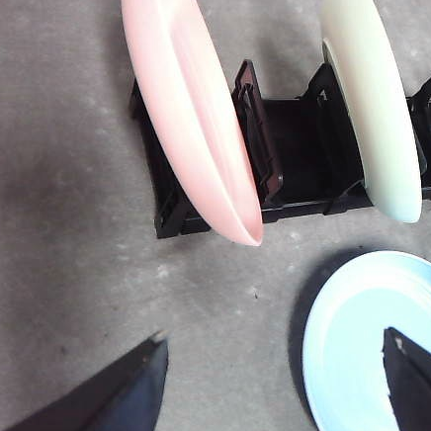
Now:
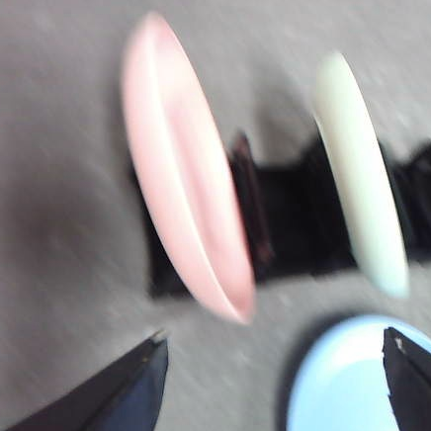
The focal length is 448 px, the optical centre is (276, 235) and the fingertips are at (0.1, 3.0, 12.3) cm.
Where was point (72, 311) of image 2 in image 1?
[80, 248]
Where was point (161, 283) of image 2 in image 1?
[170, 219]
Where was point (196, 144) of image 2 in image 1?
[198, 71]
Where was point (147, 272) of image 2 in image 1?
[155, 208]
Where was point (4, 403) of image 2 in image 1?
[15, 335]
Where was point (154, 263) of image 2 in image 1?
[161, 199]
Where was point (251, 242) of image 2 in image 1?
[259, 178]
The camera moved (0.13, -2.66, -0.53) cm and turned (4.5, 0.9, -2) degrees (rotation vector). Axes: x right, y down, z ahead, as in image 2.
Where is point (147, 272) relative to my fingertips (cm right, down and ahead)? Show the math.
Match in image 1: (155, 208)
Lens distortion: small
With the camera's turn undone = (155, 208) rotated by (-4.5, -0.9, 2) degrees = (148, 239)
Shift in y = 239 - 272 = -33 px
Pixels from centre = 239 - 235 = 4 px
Depth = (focal length · move down - pixels from centre · move ahead) / shift = (448 · (-2.66) - 4 · (-0.53)) / (-33) = (-1191.68 - (-2.12)) / (-33) = -1189.56 / (-33) = 36.0 cm
Right of the camera = (x - centre x) · depth / focal length = (147 - 276) · 36.0 / 448 = -10.4 cm
Down from the camera = (y - centre y) · depth / focal length = (272 - 235) · 36.0 / 448 = 3.0 cm
Offset = (right, down, depth) - fingertips = (-10.4, 3.0, 36.0) - (0.1, 3.0, 12.3) = (-10.5, 0.0, 23.7) cm
Between the fingers? no
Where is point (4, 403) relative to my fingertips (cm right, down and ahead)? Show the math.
Match in image 1: (15, 335)
Lens distortion: small
With the camera's turn undone = (15, 335) rotated by (-4.5, -0.9, 2) degrees = (-4, 364)
Shift in y = 364 - 403 = -39 px
Pixels from centre = 364 - 235 = 129 px
Depth = (focal length · move down - pixels from centre · move ahead) / shift = (448 · (-2.66) - 129 · (-0.53)) / (-39) = (-1191.68 - (-68.37)) / (-39) = -1123.31 / (-39) = 28.8 cm
Right of the camera = (x - centre x) · depth / focal length = (4 - 276) · 28.8 / 448 = -17.5 cm
Down from the camera = (y - centre y) · depth / focal length = (403 - 235) · 28.8 / 448 = 10.8 cm
Offset = (right, down, depth) - fingertips = (-17.5, 10.8, 28.8) - (0.1, 3.0, 12.3) = (-17.6, 7.8, 16.5) cm
Between the fingers? no
